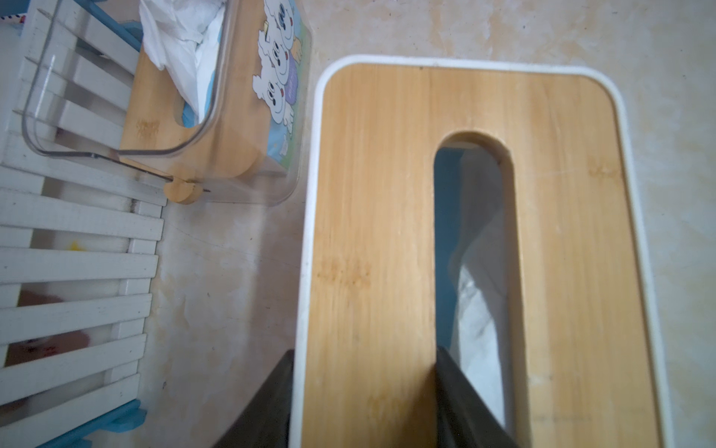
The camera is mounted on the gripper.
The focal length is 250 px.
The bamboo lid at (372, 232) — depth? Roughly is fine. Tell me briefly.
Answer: 3 in, roughly.
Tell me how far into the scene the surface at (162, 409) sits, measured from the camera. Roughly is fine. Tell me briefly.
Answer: Its depth is about 8 in.
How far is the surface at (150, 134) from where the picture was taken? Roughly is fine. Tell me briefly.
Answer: I'd say 7 in.
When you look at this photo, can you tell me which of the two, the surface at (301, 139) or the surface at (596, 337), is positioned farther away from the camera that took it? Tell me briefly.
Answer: The farther one is the surface at (301, 139).
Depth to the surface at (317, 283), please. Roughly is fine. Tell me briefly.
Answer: 3 in or so.
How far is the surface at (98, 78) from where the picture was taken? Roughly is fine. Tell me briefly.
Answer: I'd estimate 7 in.
